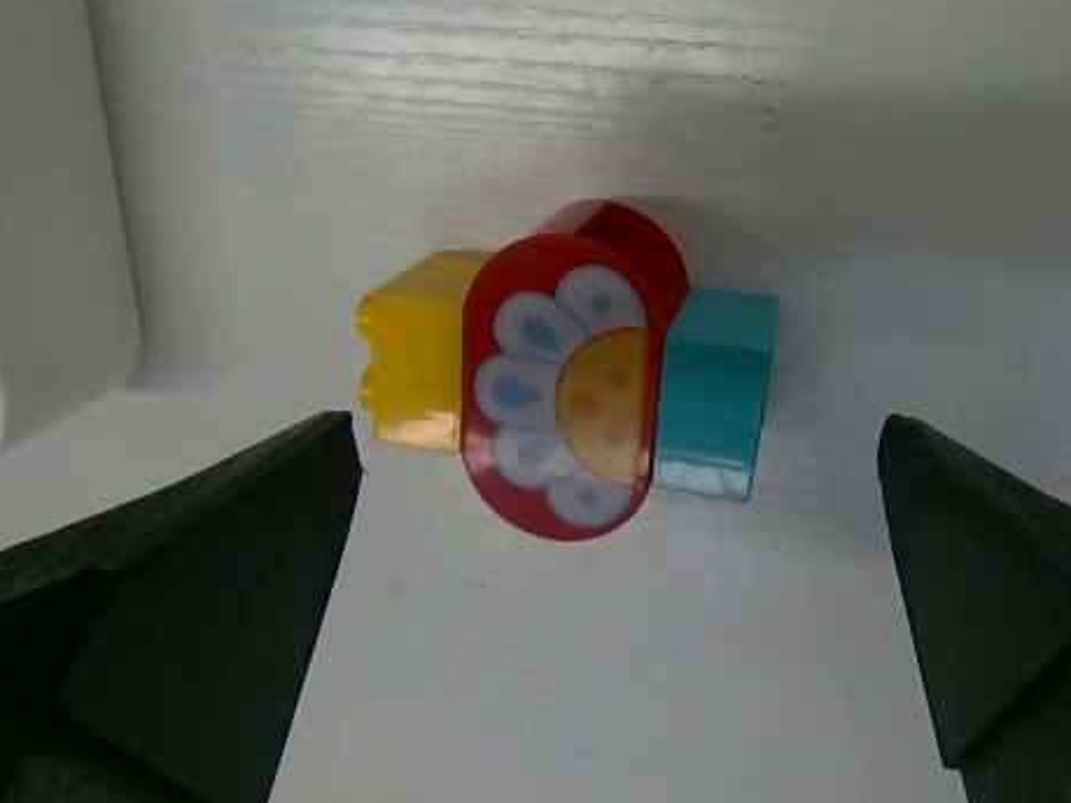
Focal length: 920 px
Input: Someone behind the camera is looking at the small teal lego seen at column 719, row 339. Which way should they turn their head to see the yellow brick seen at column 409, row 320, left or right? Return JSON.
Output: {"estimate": "left"}
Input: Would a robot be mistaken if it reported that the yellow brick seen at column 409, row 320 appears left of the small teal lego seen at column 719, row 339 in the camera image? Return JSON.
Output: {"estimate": "no"}
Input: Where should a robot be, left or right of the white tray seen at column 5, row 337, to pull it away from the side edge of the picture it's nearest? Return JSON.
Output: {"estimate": "right"}
